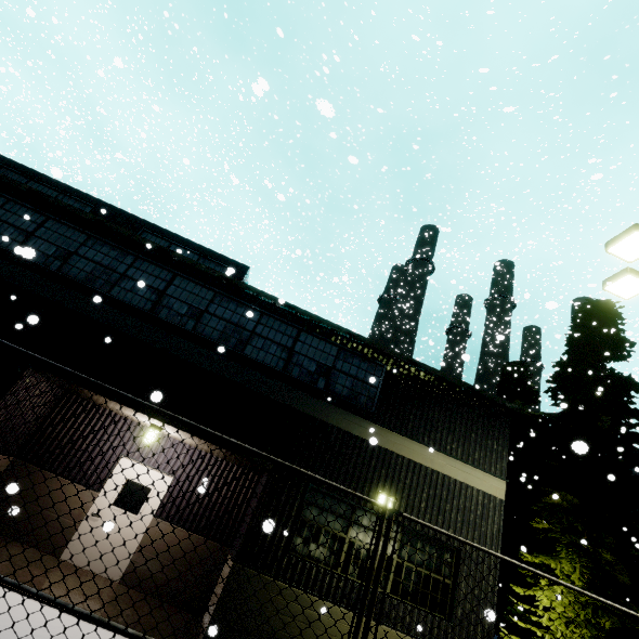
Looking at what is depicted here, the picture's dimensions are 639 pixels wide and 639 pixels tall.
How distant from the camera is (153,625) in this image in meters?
6.54

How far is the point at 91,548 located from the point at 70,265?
718cm

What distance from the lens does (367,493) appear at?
27.2ft

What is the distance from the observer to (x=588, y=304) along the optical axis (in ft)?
68.9

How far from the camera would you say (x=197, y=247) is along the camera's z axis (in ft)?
45.3

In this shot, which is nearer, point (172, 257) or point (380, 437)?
point (380, 437)

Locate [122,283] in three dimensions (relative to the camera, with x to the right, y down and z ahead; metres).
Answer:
(-5.38, -0.97, 9.33)

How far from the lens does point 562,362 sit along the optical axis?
20928 millimetres

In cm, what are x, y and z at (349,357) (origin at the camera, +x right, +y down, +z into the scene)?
(84, 113, 1000)

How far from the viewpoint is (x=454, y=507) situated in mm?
8655

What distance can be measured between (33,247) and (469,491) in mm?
13227

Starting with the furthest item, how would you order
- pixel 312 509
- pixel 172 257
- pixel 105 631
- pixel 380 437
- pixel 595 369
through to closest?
pixel 595 369 > pixel 172 257 > pixel 380 437 > pixel 312 509 > pixel 105 631

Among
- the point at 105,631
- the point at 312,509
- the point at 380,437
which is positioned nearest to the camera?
the point at 105,631

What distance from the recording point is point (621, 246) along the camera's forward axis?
761 centimetres

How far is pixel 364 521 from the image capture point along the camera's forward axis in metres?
8.12

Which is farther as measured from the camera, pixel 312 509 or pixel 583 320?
pixel 583 320

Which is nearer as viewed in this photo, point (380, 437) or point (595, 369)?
point (380, 437)

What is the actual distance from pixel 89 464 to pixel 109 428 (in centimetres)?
97

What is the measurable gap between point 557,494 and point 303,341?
9872 mm

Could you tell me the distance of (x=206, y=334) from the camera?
9.26m

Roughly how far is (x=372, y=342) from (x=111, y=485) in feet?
26.1

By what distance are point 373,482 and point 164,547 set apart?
18.0 ft

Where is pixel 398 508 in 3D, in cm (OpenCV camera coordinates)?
(189, 460, 831)
